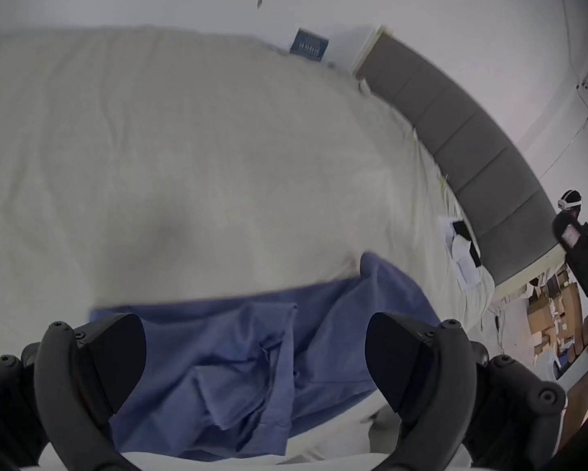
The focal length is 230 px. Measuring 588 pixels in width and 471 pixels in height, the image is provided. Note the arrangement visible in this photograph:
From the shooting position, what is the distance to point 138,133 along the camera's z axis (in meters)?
0.270

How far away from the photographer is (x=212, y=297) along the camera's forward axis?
23.7cm

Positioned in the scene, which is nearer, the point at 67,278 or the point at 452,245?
the point at 67,278

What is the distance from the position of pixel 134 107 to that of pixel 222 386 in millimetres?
428

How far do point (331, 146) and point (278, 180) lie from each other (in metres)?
0.191

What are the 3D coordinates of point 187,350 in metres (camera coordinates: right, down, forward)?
(-0.094, 0.111, 0.184)

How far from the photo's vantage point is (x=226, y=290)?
249 mm

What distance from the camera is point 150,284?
0.207 m

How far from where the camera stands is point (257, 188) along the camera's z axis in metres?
0.333

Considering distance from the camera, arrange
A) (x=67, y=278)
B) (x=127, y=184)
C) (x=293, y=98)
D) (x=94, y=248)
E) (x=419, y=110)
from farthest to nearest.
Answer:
1. (x=419, y=110)
2. (x=293, y=98)
3. (x=127, y=184)
4. (x=94, y=248)
5. (x=67, y=278)

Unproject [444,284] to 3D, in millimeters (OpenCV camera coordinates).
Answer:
(346, 119, 456)

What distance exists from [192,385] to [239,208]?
0.223m

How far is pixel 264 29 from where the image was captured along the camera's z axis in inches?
28.73

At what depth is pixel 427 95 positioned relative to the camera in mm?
681

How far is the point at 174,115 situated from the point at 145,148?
0.096 m

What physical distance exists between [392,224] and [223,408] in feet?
1.391

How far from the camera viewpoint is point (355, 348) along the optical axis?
0.255 meters

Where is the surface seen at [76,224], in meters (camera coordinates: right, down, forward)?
(-0.243, -0.004, 0.180)

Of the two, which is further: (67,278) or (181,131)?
(181,131)

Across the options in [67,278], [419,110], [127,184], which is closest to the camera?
[67,278]

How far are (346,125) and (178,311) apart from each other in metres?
0.573

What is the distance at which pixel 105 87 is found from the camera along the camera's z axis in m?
0.270

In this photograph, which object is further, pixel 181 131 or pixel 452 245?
pixel 452 245
